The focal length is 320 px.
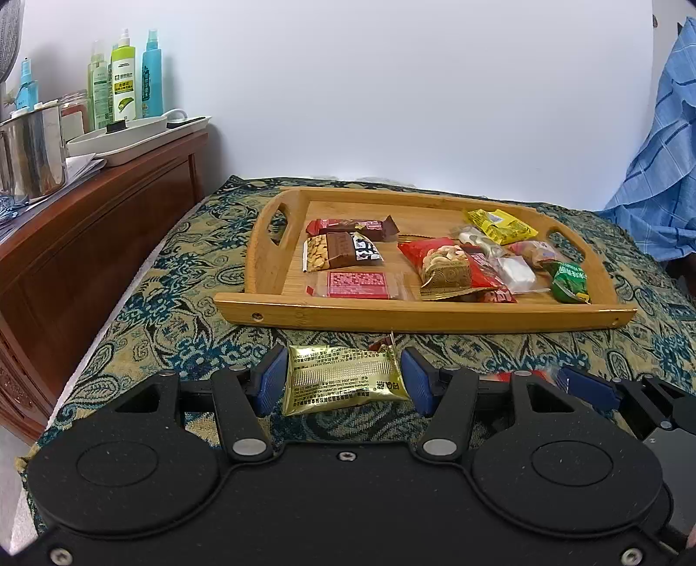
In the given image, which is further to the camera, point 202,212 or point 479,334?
point 202,212

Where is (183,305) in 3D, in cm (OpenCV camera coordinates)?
(-14.2, 2.7, 25.7)

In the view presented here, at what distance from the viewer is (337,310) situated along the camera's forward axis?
0.709ft

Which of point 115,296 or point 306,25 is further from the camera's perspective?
point 306,25

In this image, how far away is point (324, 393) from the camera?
0.141m

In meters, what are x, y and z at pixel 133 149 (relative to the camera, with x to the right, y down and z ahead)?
(-0.265, -0.155, 0.317)

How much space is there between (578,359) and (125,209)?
1.571 ft

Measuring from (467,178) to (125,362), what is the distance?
643 mm

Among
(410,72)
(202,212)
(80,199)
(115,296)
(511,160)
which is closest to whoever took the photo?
(80,199)

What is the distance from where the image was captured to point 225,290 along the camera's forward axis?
0.887ft

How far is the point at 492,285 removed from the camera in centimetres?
23.3

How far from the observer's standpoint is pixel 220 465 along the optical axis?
0.176ft

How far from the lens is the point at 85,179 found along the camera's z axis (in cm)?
26.2

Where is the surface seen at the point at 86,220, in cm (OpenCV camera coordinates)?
(-25.1, -5.2, 23.5)

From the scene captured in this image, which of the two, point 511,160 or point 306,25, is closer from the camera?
point 306,25

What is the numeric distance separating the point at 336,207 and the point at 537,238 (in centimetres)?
26.8

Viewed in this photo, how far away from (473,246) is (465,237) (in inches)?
1.08

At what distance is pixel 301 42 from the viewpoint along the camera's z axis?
1.554 feet

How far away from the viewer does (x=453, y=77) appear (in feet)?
1.654

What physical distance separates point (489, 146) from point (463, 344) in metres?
0.508

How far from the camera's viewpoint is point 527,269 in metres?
0.267

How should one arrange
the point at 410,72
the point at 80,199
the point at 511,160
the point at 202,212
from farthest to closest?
the point at 511,160, the point at 410,72, the point at 202,212, the point at 80,199

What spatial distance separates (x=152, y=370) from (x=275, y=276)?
0.123m
